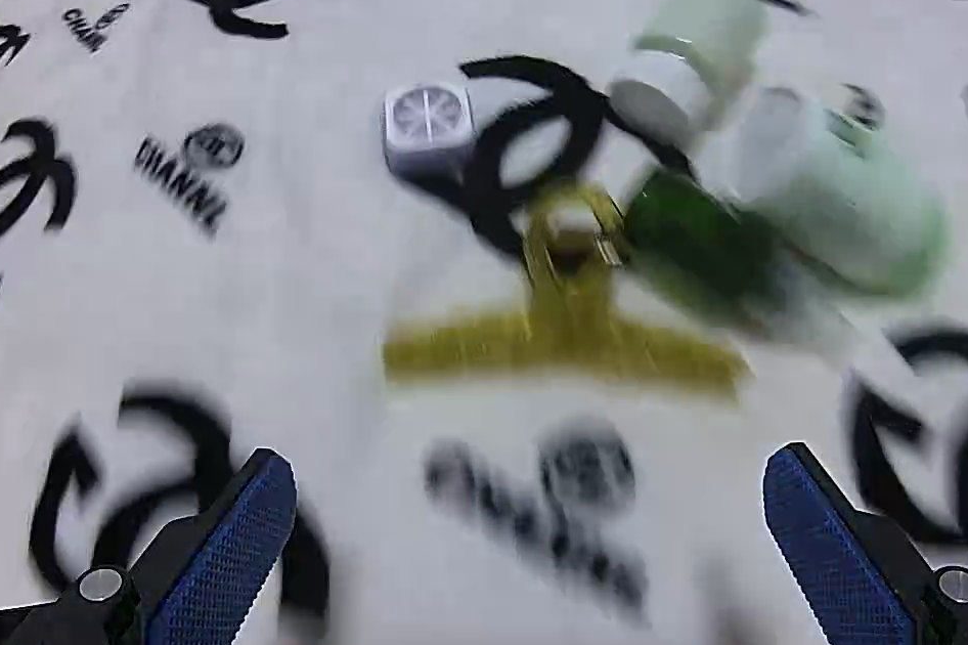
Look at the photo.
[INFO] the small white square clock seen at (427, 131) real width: 1.3 in
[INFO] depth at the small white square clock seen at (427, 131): 8.3 in
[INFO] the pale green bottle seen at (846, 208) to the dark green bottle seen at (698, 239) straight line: 1.9 in
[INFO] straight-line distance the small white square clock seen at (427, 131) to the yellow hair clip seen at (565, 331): 3.3 in
